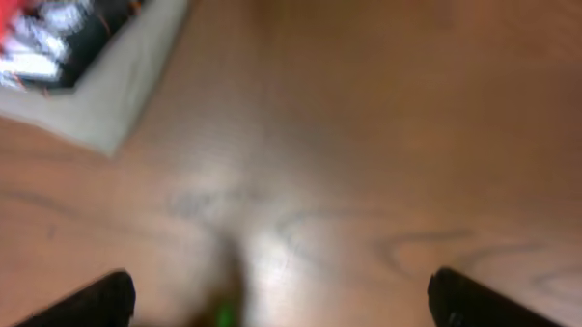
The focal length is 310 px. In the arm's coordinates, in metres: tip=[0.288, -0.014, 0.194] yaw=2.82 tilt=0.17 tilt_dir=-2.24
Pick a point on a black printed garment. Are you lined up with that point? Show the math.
Black printed garment: at (49, 53)
Where the gripper would land: (269, 144)
Gap right in the picture ≈ -0.142 m
Gap up in the picture ≈ 0.075 m
Picture right, in the arm's axes = (cos(yaw), sin(yaw)) = (cos(2.82), sin(2.82)) = (-0.949, 0.316)
Picture up, in the arm's axes = (-sin(yaw), cos(yaw)) = (-0.316, -0.949)
Move = gap right * picture right + gap up * picture up = -0.142 * (-0.949, 0.316) + 0.075 * (-0.316, -0.949) = (0.111, -0.116) m
Goal = tip + move = (0.288, -0.014) + (0.111, -0.116) = (0.399, -0.130) m
Distance to move = sqrt(0.111^2 + (-0.116)^2) = 0.161 m
Lined up (within 0.02 m)? 0.161 >= 0.02, so no
